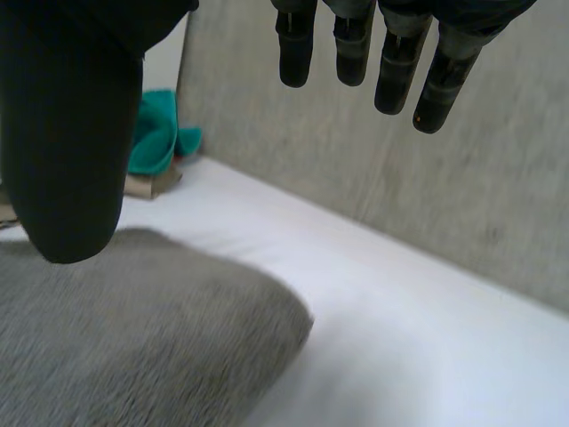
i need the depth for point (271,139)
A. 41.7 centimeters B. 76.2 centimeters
B
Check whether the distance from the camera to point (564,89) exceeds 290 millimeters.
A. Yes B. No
A
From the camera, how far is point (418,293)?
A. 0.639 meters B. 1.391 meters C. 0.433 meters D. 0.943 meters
C
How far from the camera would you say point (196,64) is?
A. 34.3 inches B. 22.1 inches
A
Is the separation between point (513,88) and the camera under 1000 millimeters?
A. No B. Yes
B
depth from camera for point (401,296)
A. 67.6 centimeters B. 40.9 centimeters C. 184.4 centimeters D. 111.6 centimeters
B
